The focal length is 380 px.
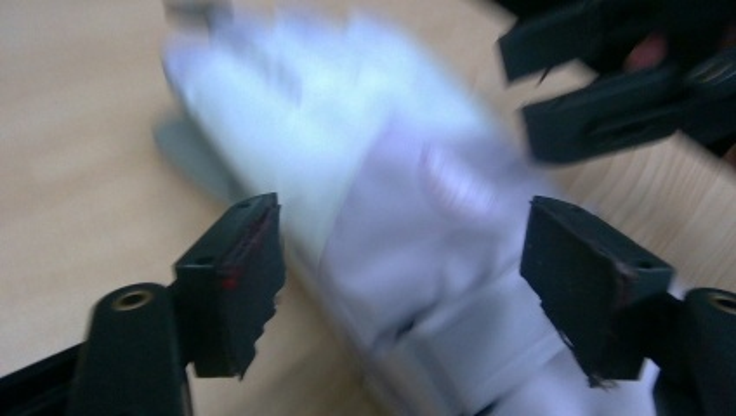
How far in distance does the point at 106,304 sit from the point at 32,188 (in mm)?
164

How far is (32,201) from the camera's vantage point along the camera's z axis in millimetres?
173

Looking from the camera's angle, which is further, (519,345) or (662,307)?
(519,345)

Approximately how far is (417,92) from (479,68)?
0.174m

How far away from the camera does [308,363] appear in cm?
15.6

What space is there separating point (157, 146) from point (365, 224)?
0.499 ft

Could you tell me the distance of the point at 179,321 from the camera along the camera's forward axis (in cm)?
6.6

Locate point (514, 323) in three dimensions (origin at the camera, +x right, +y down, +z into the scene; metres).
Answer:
(0.038, 0.030, 0.097)

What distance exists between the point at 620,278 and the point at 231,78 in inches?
5.26

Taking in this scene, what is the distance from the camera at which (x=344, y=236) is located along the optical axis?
4.27 inches

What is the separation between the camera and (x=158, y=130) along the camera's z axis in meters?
0.199

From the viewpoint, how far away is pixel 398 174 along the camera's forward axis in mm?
108

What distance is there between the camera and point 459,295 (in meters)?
0.103

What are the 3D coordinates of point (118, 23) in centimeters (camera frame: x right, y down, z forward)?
(-17.0, -12.6, 25.4)

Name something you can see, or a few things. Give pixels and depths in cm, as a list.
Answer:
- blurred glove [382, 182]: 10.8 cm

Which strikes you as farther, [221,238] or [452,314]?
[452,314]

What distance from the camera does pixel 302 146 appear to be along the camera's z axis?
0.386ft

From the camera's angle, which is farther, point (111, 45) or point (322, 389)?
point (111, 45)
